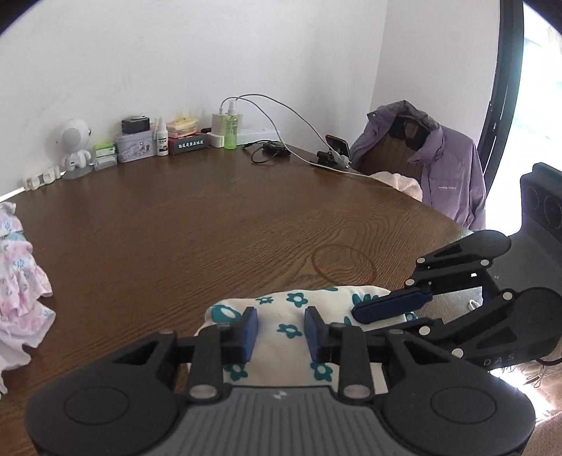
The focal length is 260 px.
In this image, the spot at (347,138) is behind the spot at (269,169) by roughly 64.7 cm.
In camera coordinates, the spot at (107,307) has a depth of 19.7 cm.
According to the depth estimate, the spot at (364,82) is 101.8 cm from the camera.
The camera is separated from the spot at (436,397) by 5.0 cm.
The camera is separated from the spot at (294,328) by 15.4 cm.
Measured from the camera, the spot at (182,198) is 38.0 cm away.
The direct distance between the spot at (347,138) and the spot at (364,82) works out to 31.2 cm.
